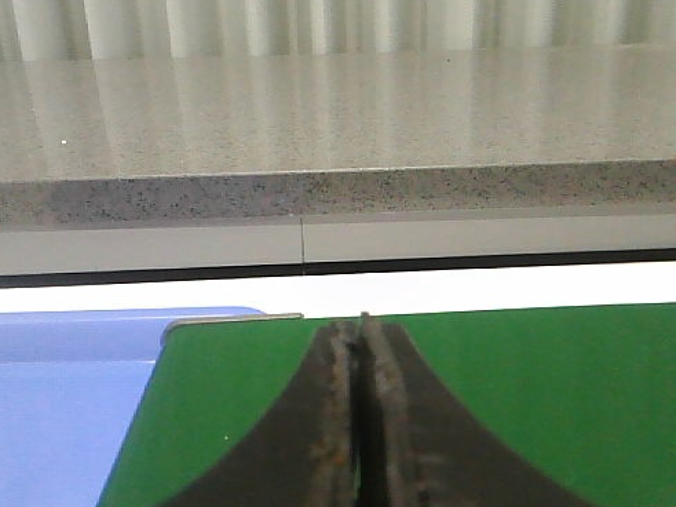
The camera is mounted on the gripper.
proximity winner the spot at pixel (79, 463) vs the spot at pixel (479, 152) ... The spot at pixel (79, 463).
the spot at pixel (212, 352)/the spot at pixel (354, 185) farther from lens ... The spot at pixel (354, 185).
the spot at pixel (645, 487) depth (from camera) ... 10.4 inches.
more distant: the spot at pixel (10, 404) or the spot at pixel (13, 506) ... The spot at pixel (10, 404).
